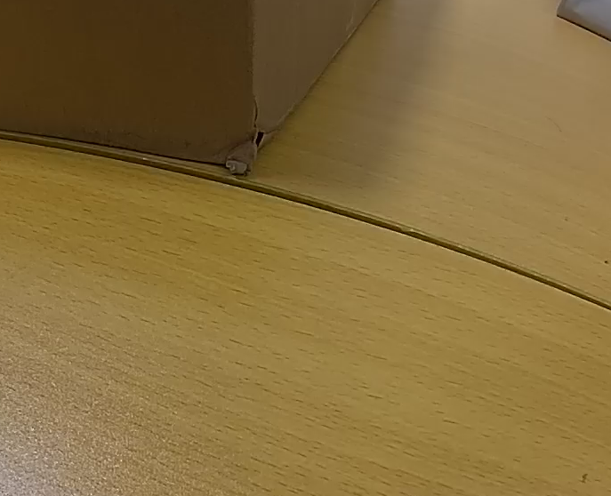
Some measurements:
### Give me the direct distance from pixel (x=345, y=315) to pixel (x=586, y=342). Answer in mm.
Approximately 79mm

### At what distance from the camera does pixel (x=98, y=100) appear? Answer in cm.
Approximately 18.9cm

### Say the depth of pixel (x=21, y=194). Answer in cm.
Approximately 18.1cm

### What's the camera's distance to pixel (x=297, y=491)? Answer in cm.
Approximately 11.4cm

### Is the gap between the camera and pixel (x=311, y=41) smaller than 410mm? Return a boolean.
True

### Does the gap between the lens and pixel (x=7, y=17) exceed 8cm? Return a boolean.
True

